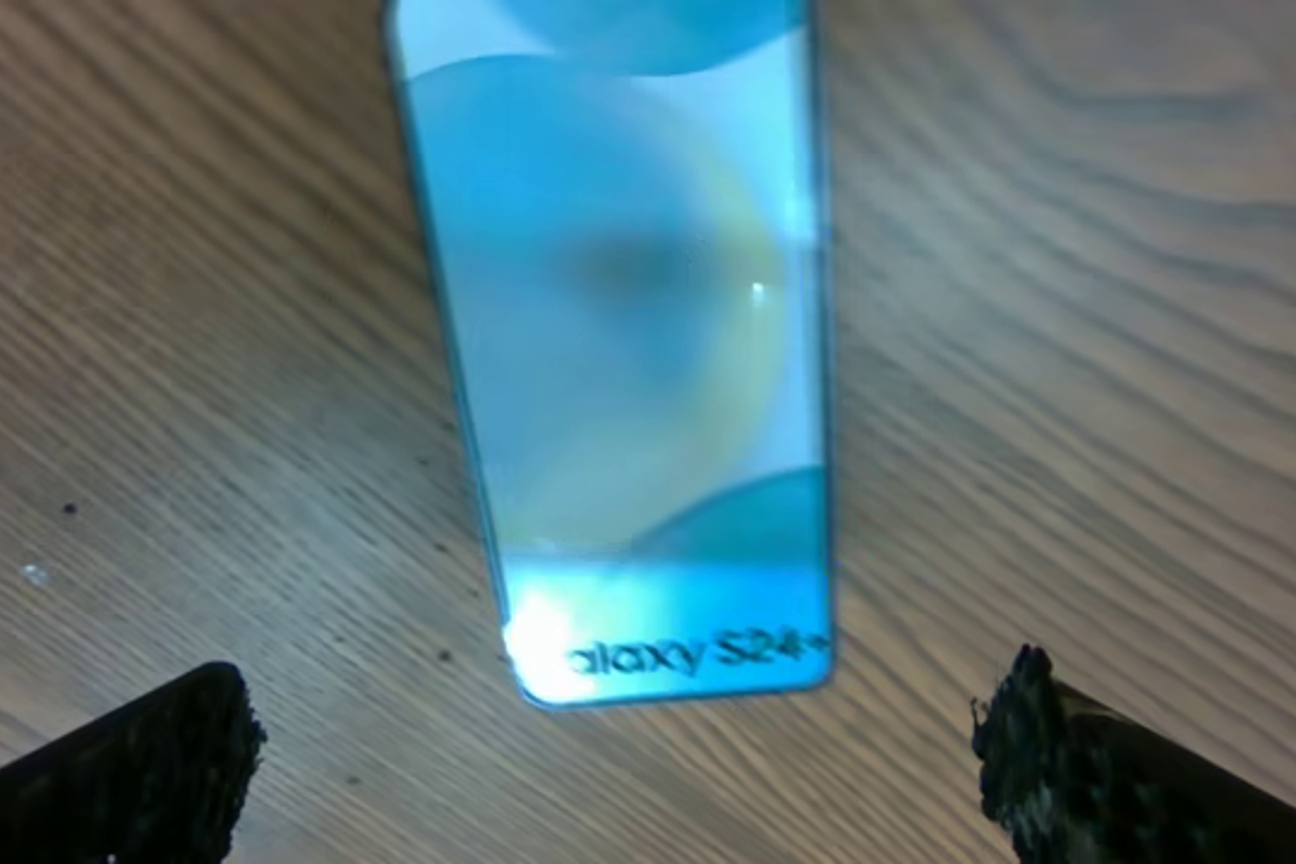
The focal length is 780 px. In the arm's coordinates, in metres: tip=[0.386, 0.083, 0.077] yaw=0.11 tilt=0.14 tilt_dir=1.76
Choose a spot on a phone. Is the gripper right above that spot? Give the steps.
Phone: at (613, 116)
Spot straight below the gripper: (633, 484)
Gap right in the image: about -0.004 m
Gap up in the image: about 0.072 m
Image right, in the arm's axes = (cos(yaw), sin(yaw)) = (cos(0.11), sin(0.11)) = (0.994, 0.110)
Image up, in the arm's axes = (-sin(yaw), cos(yaw)) = (-0.110, 0.994)
Move = gap right * image right + gap up * image up = -0.004 * (0.994, 0.110) + 0.072 * (-0.110, 0.994) = (-0.012, 0.071) m
Target = tip + move = (0.386, 0.083) + (-0.012, 0.071) = (0.374, 0.154) m
Length of the move = sqrt((-0.012)^2 + 0.071^2) = 0.072 m
Lined up (within 0.02 m)? 0.072 >= 0.02, so no
